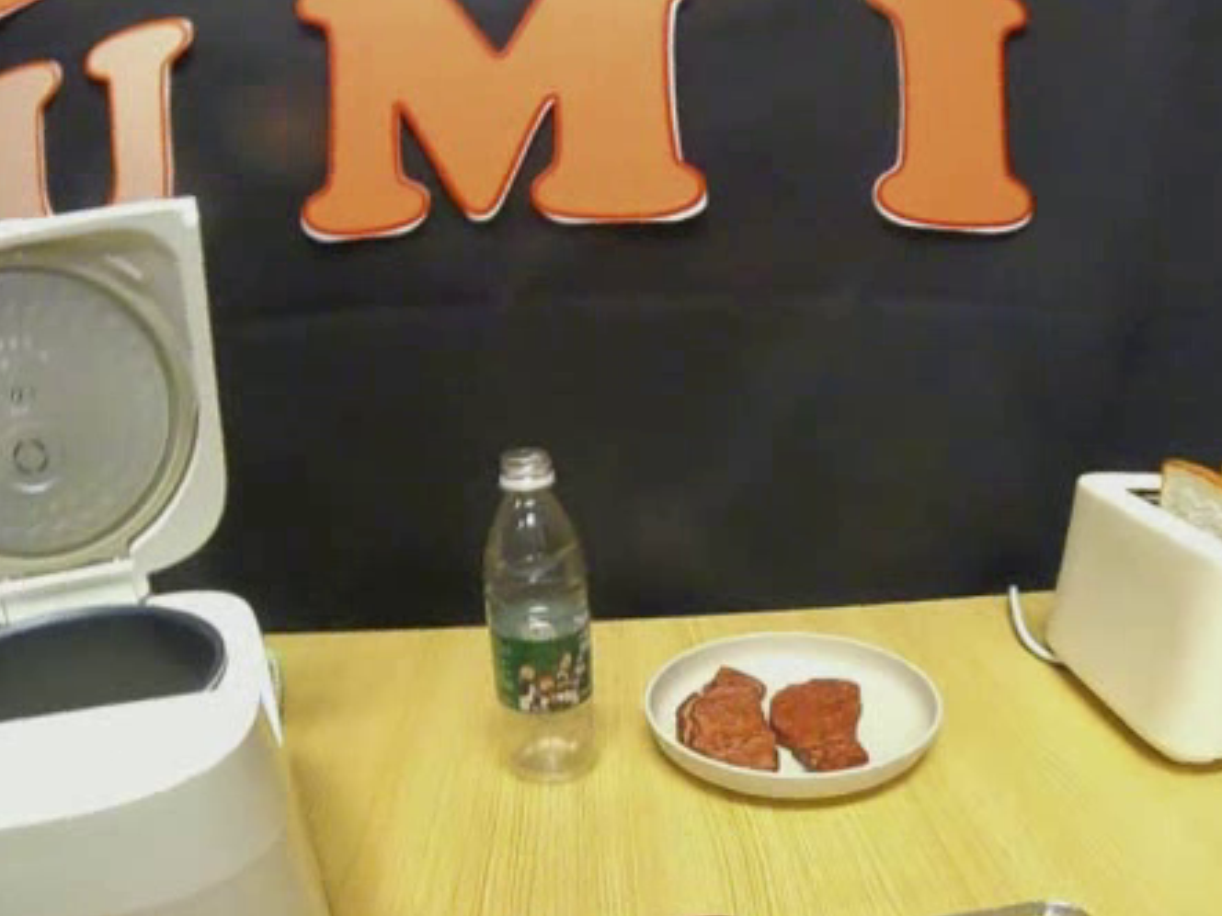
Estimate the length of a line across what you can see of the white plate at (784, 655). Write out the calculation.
Physical size ≈ 20.0 cm
Edges: (646, 715), (939, 715)
Size in pixels = 939 − 646 = 293 px
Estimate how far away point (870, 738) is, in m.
0.552
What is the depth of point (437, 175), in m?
0.702
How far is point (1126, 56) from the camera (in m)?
0.630
